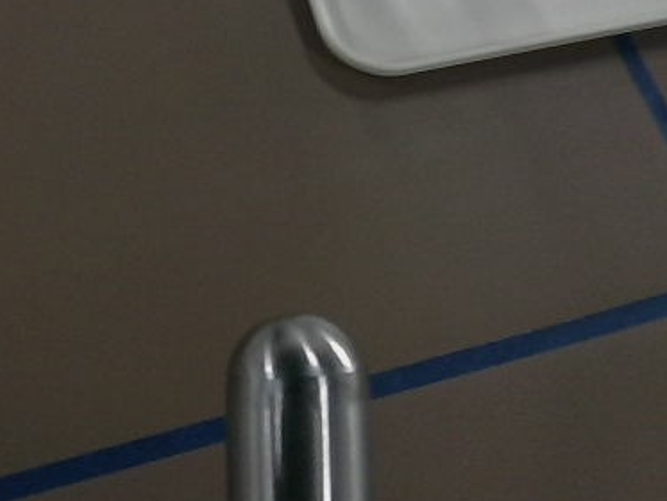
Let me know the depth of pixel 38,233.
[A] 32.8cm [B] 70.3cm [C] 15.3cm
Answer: A
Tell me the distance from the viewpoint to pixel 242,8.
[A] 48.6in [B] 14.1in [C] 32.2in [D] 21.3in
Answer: B
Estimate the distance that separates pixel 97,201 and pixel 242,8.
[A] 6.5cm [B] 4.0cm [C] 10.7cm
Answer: C
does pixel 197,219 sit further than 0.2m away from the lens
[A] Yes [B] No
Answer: A
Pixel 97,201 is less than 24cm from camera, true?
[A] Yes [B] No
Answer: B
